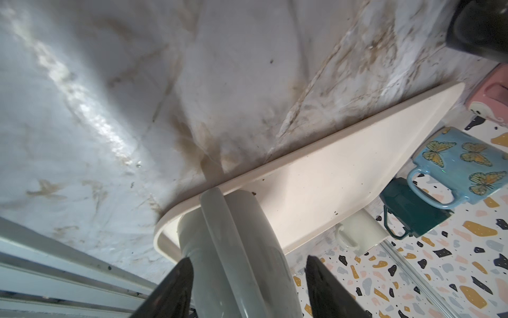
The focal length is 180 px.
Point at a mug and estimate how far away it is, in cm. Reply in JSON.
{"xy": [360, 233], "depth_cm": 39.5}
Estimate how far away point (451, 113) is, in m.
0.304
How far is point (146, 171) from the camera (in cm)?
11.1
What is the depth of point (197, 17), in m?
0.074
